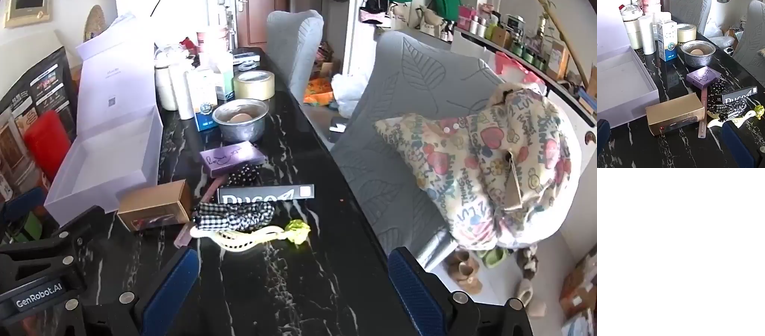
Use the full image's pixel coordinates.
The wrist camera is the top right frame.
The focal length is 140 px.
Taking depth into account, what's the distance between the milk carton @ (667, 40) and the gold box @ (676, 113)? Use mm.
232
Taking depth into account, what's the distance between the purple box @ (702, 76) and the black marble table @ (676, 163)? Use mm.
202
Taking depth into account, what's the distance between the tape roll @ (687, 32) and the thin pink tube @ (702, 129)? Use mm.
382
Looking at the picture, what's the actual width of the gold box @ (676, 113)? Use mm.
54
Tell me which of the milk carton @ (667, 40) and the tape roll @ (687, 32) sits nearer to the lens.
milk carton
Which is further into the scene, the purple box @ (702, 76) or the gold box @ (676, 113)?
purple box
